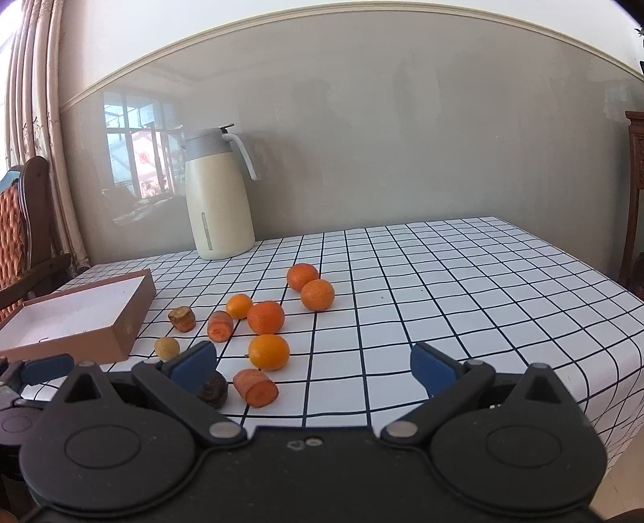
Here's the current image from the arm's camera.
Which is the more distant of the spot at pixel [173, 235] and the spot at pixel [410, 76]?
The spot at pixel [173, 235] lies farther out.

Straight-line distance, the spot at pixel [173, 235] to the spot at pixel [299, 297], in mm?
Around 511 millimetres, point to point.

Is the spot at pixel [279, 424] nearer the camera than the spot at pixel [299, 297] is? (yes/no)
Yes.

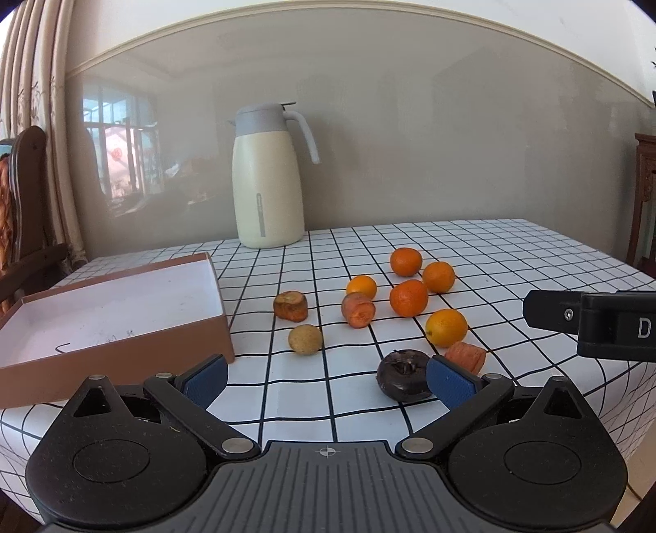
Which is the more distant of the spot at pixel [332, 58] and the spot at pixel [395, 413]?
The spot at pixel [332, 58] lies farther out.

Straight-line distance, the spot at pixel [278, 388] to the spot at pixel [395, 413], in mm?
Around 88 millimetres, point to point.

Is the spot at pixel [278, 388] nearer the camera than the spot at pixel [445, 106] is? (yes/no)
Yes.

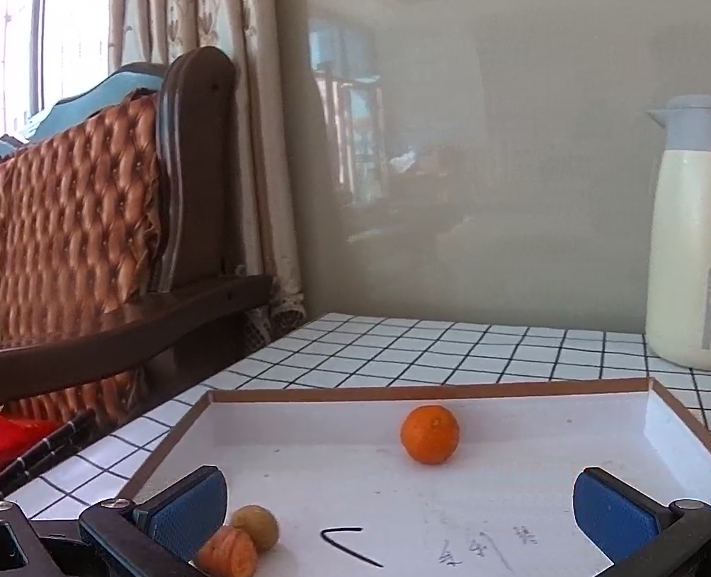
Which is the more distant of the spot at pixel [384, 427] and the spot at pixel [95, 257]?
The spot at pixel [95, 257] lies farther out.

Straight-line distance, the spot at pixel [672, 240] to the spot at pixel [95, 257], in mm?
Around 716 millimetres, point to point.

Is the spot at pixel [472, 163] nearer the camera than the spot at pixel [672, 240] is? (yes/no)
No.

